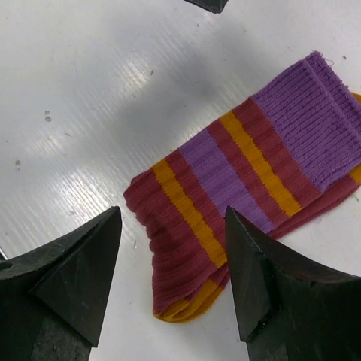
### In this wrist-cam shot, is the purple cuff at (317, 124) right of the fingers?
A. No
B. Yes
B

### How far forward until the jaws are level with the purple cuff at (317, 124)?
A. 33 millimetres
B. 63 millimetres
B

